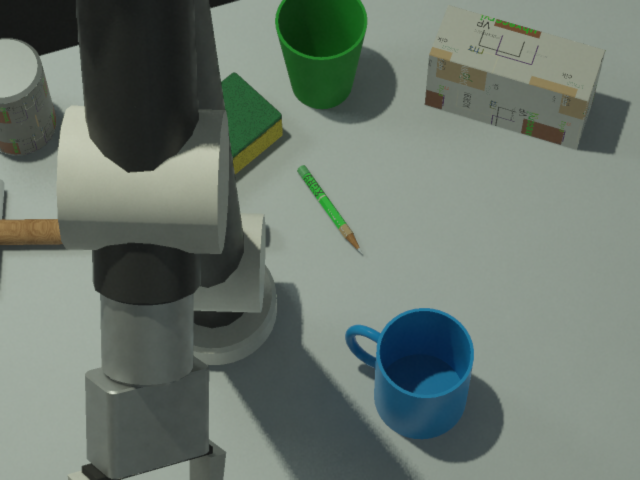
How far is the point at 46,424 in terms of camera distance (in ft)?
5.56

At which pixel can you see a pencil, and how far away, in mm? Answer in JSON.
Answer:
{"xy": [328, 206], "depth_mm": 1785}

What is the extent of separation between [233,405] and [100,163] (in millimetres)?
647

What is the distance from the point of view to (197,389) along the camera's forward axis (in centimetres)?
118.2

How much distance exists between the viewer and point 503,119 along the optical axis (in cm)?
182.0

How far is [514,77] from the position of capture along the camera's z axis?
1750 millimetres

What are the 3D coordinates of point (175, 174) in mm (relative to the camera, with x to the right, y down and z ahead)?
(-87, -39, 1088)

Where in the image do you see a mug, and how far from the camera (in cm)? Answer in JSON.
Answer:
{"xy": [418, 367], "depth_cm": 171.3}

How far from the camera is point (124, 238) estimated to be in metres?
1.11

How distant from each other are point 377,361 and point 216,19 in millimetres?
474

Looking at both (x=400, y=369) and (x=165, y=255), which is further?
(x=400, y=369)

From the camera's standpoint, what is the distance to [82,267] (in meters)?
1.77

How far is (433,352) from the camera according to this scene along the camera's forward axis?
5.610 feet

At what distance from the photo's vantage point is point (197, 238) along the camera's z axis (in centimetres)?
110.5

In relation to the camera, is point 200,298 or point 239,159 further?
point 239,159

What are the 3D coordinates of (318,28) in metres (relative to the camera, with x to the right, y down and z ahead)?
(-0.002, -0.215, 1.832)

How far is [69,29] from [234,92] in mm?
653

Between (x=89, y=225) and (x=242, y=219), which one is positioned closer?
(x=89, y=225)

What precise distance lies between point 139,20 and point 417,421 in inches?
27.87
